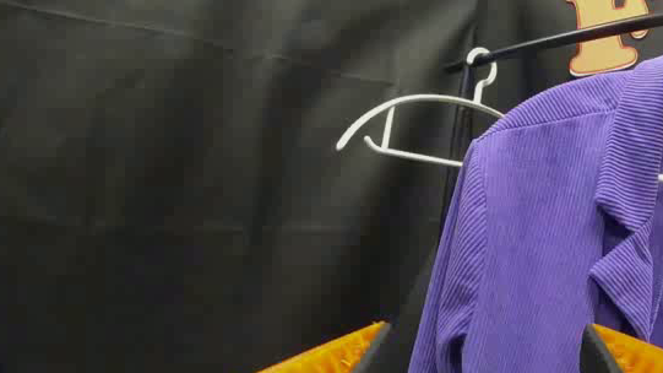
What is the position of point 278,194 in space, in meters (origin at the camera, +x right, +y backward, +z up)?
(-0.113, -0.823, -0.020)

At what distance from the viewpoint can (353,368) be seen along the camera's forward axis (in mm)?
117

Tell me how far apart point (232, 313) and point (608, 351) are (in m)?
0.781

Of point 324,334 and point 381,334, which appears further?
point 324,334

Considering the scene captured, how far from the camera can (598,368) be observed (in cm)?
9.8

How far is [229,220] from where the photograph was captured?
777 millimetres

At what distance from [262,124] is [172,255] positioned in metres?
0.350

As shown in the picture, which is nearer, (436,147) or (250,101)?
(250,101)

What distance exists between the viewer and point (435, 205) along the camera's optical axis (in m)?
1.010

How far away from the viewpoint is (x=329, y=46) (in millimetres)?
846

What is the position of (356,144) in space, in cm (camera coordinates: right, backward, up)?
(5.5, -89.7, 10.9)

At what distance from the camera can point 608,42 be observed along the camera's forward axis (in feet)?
2.206

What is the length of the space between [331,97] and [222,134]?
0.264 meters

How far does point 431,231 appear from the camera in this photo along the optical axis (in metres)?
1.006

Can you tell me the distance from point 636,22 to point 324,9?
707 millimetres

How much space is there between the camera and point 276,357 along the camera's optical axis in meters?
0.814

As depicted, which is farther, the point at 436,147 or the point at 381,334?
the point at 436,147
